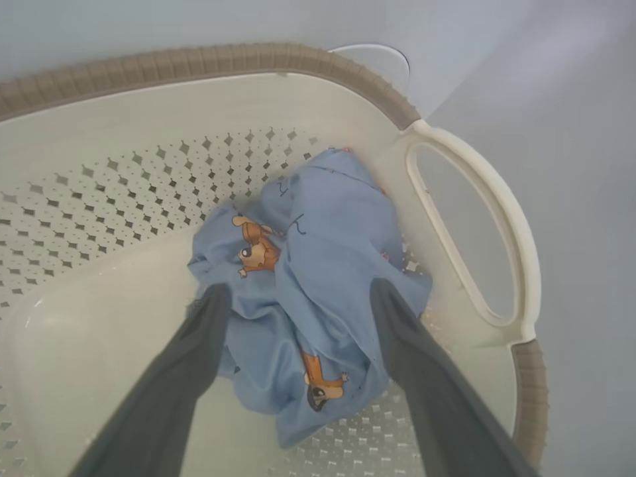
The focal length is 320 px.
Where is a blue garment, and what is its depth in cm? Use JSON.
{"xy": [297, 252], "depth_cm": 16.3}
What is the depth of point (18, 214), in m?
0.151
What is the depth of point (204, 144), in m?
0.173
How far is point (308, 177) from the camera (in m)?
0.171
